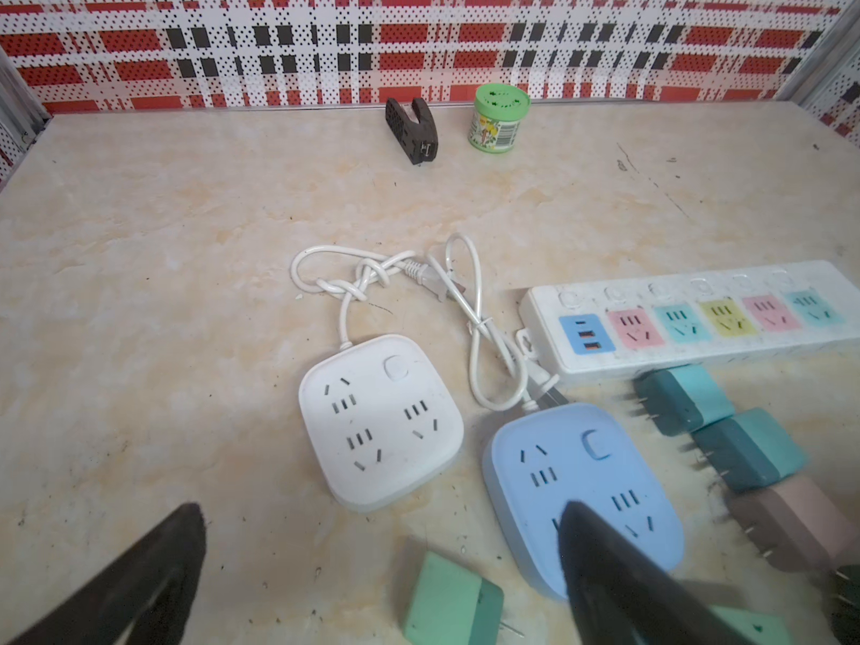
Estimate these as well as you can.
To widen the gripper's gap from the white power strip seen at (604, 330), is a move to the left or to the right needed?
left
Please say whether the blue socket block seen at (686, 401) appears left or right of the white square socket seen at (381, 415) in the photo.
right
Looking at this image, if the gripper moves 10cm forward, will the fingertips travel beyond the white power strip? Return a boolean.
False
